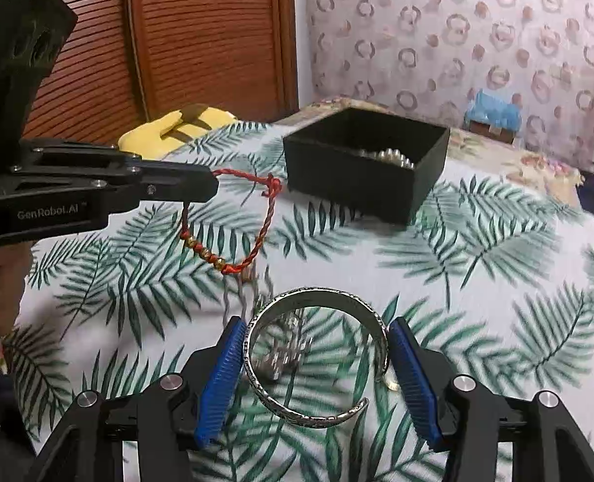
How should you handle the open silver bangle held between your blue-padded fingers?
Grip it gently so the open band doesn't bend out of shape.
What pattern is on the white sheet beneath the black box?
Green palm-like leaves
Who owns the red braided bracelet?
I can't tell from the photo.
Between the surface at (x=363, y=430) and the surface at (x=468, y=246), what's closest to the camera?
the surface at (x=363, y=430)
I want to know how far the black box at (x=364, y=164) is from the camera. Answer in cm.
around 22.9 cm
